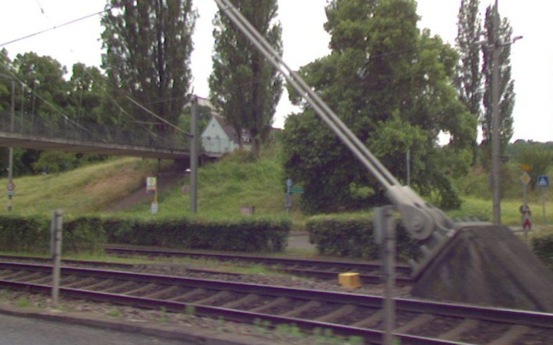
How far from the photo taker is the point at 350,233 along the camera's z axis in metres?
18.4

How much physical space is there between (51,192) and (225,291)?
5450 cm

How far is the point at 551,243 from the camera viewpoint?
14.1 meters

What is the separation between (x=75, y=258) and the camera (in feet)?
56.9

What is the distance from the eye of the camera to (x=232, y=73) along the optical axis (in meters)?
53.7

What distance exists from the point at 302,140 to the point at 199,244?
1967 cm

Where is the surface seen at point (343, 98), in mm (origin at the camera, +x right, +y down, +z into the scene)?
(4155, -4455, 41851)

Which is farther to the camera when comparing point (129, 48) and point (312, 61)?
point (129, 48)

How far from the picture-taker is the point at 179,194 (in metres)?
50.8

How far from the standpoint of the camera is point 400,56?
4482 cm

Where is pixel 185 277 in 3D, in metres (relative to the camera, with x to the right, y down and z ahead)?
(-1.75, 1.99, 13.21)

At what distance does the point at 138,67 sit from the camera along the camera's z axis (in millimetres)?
60487

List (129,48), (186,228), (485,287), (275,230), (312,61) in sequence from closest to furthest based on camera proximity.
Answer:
(485,287) → (275,230) → (186,228) → (312,61) → (129,48)

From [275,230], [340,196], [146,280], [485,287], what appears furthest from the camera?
[340,196]

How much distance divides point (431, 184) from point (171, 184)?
2047cm

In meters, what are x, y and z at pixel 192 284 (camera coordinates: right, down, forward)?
(-1.52, 1.97, 12.32)

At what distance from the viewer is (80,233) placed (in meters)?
17.6

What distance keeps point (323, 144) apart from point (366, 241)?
23.3 metres

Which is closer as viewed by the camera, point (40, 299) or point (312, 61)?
point (40, 299)

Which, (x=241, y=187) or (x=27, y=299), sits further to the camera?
(x=241, y=187)

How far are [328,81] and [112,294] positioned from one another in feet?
113

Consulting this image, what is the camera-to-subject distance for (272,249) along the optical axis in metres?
21.0

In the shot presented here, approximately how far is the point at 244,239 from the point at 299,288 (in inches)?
390
